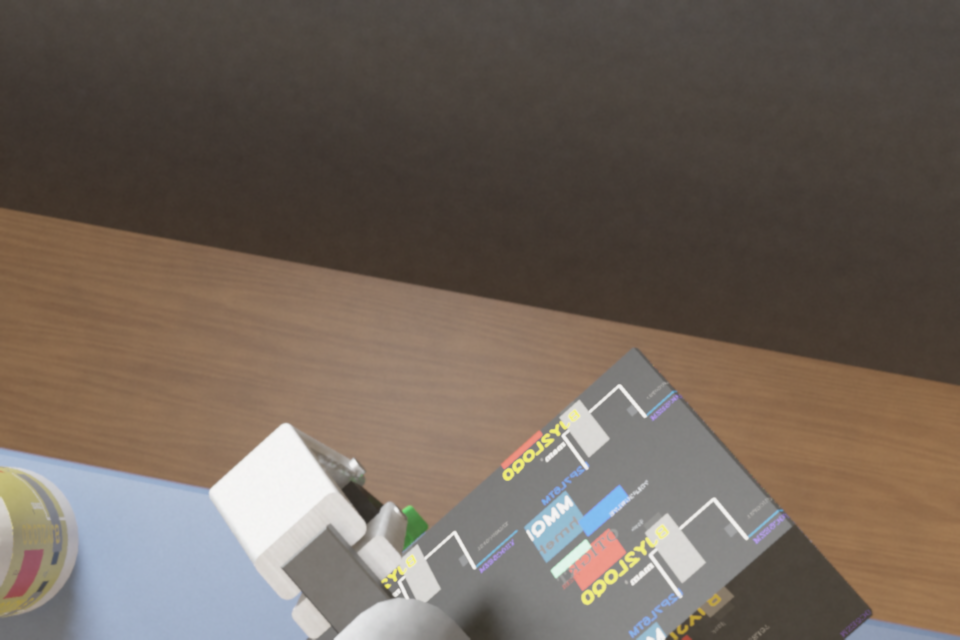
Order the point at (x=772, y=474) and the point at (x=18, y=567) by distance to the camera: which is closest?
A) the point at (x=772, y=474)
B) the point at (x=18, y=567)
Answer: B
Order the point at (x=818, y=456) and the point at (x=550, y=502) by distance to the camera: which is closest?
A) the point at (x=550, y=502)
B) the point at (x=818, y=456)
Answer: A
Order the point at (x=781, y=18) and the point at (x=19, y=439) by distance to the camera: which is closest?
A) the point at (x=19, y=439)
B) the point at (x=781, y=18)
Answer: B
